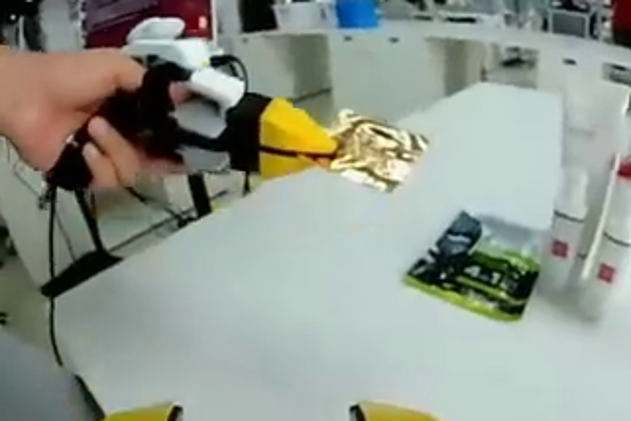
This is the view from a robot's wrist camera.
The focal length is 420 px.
> After releasing the gold sachet seen at <376, 154>, which way in the camera image should the wrist move to get to the bottle seen at <622, 244>, left or right?
right
> Suppose the bottle seen at <622, 244> was accidentally set down in the gold sachet seen at <376, 154>'s spot. To return it, should it go right or left in this view?
right
